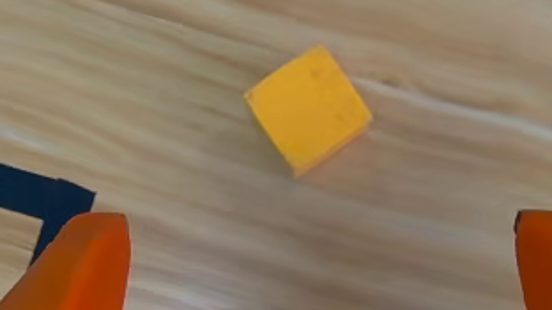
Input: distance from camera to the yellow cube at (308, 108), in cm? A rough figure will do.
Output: ~29 cm
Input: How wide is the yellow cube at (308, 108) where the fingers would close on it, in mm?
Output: ~41 mm
